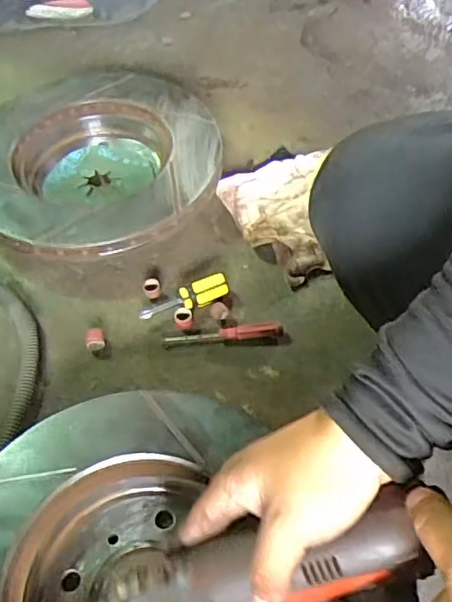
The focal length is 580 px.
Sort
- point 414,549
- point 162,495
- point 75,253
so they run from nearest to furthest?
point 414,549 < point 162,495 < point 75,253

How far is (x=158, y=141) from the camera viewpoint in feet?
2.047

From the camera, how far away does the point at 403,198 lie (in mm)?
375

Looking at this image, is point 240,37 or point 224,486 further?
point 240,37

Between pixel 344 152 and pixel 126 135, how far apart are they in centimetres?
33.4

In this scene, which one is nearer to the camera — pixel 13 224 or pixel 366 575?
pixel 366 575

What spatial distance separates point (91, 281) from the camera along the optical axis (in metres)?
0.546

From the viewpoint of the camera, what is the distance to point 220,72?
2.424 feet

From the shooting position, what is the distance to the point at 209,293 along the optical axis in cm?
50.9

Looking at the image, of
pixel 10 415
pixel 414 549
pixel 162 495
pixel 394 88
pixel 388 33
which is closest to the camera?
pixel 414 549

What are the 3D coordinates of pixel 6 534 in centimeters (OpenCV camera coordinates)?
(-13.8, 14.7, 36.8)

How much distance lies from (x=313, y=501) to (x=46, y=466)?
0.201 metres

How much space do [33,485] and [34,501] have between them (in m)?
0.011

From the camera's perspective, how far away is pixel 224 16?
83.0 centimetres

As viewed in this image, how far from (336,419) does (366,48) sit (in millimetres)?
634

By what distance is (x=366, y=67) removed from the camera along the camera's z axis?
73.4 centimetres

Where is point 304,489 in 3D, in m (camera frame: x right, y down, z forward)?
(0.037, 0.088, 0.271)

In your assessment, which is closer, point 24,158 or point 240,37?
point 24,158

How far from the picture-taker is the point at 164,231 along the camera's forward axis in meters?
0.533

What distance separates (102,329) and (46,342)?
49mm

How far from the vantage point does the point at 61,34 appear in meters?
0.791

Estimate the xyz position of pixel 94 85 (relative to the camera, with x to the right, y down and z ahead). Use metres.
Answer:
(-0.145, -0.237, 0.640)

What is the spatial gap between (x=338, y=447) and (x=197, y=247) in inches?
12.49
